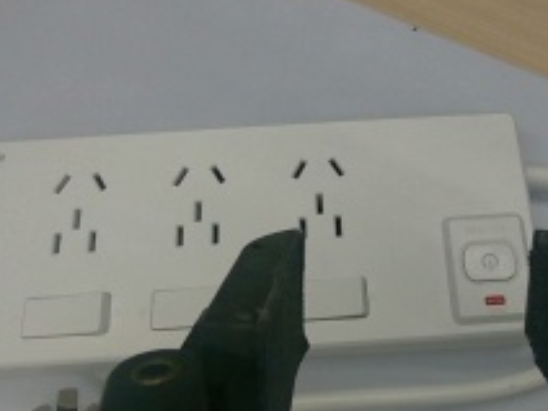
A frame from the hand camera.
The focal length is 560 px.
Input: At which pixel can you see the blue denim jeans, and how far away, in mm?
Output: not in the image
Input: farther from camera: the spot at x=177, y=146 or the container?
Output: not in frame
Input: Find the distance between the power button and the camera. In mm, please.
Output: 183mm
